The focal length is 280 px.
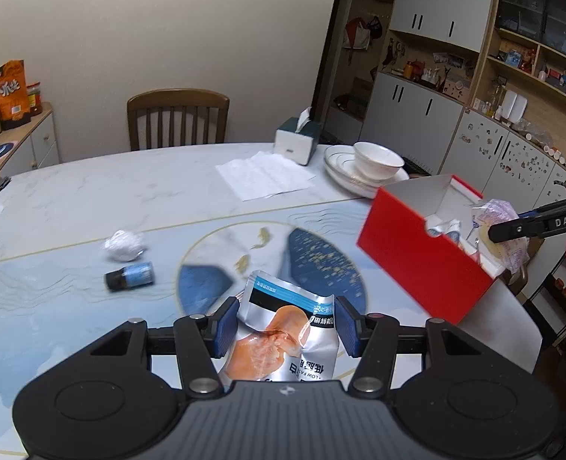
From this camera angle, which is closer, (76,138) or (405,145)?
(76,138)

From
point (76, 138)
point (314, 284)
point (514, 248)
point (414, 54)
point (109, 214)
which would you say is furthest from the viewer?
point (414, 54)

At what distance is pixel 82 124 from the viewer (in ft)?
3.084

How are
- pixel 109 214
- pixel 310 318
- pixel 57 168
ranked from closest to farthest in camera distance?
pixel 310 318 < pixel 109 214 < pixel 57 168

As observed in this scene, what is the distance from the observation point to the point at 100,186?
1.507 ft

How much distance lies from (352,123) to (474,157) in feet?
4.810

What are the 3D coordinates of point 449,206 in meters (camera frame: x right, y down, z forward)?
(0.374, -0.055, 0.549)

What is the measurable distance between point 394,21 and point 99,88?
2.523m

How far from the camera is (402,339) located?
9.0 centimetres

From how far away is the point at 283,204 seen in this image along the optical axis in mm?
506

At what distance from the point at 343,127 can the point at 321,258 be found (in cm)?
289.2

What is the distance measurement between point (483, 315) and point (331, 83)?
3.196 m

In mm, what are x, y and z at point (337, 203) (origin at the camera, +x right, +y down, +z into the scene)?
(107, -53, 543)

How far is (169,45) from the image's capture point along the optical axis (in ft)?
3.050

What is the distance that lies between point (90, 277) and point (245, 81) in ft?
3.881

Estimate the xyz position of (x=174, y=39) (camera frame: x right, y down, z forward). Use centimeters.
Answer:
(-46.1, -81.0, 91.9)

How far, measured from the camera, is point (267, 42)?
1.109 metres

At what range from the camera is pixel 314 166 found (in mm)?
661

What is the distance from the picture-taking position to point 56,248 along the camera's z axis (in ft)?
1.045

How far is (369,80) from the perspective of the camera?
2.498 m

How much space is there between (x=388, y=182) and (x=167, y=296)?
0.501 meters

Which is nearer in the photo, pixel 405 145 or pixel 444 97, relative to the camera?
pixel 444 97

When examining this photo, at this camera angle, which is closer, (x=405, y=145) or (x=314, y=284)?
(x=314, y=284)
